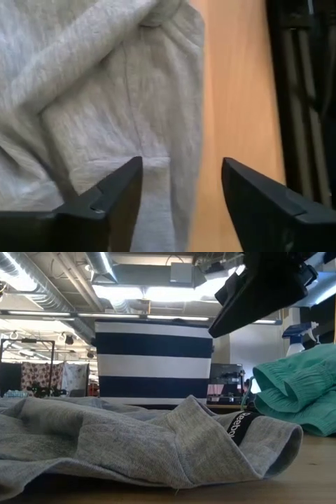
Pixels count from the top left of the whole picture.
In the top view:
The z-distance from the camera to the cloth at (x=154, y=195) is one hundred twenty-nine millimetres.
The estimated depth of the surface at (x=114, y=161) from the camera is one hundred twenty-nine millimetres.
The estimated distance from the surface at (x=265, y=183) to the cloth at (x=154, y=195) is sixty-eight millimetres.
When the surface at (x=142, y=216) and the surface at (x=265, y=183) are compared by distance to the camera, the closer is the surface at (x=265, y=183).
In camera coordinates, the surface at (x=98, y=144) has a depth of one hundred thirty millimetres.
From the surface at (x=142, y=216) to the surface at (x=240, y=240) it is fifty-seven millimetres.
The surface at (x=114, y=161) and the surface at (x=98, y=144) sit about fourteen millimetres from each other.
